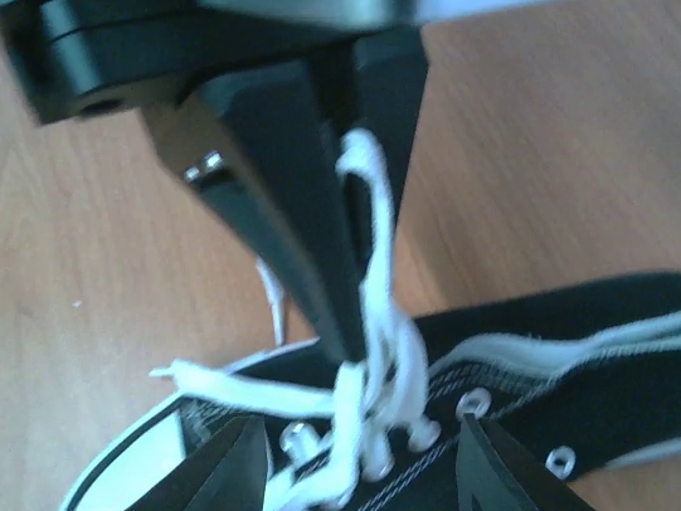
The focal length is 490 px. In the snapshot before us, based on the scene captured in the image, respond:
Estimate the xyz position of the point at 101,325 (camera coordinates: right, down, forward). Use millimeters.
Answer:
(-113, 33, 234)

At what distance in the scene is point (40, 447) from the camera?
0.214 meters

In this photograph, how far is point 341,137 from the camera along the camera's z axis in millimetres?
111

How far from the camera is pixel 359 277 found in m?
0.120

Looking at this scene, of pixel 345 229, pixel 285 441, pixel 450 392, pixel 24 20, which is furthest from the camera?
pixel 285 441

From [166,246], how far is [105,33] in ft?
0.587

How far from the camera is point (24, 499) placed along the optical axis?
0.674ft

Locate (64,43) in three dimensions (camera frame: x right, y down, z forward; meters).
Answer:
(-0.042, -0.032, 0.077)

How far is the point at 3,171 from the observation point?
28.4 centimetres

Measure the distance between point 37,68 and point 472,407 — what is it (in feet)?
0.426

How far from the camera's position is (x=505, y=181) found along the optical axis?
0.232 meters

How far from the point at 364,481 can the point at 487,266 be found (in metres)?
0.109

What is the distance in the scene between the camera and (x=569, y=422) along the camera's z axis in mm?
149

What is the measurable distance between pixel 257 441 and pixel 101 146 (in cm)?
25.2

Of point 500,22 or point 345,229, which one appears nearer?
point 345,229

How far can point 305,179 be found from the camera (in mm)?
101

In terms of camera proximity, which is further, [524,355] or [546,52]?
[546,52]
